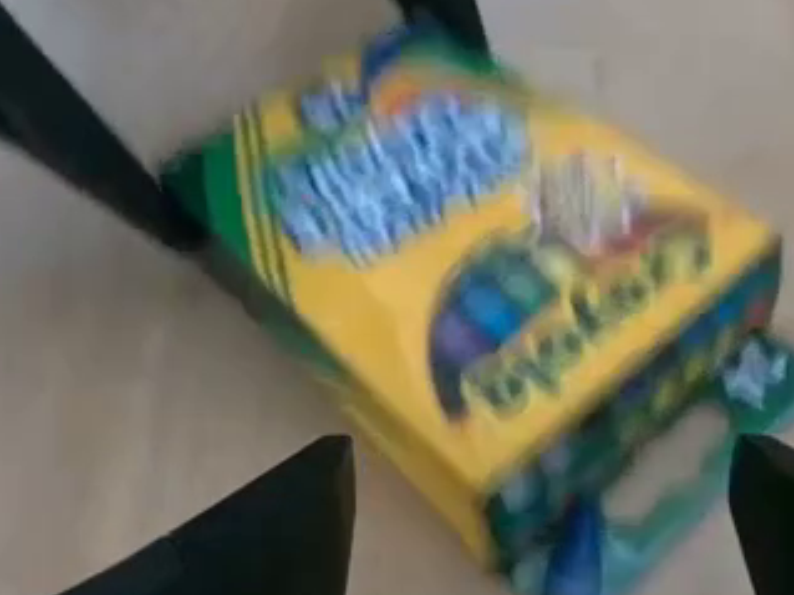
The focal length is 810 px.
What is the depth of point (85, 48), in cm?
24.3
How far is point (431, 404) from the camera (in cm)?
12.5
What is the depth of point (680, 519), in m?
0.139
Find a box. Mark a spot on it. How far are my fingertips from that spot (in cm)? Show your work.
Where the fingertips would meet: at (543, 467), depth ≈ 10.9 cm
Box: at (513, 287), depth ≈ 13.8 cm
Ahead = object depth - fingertip depth = 13.8 - 10.9 = 2.9 cm
Right of the fingertips ≈ -0.2 cm
Down from the fingertips ≈ -2.6 cm
Distance = √(ahead² + right² + down²) = √(2.9² + (-0.2)² + (-2.6)²) = 3.9 cm
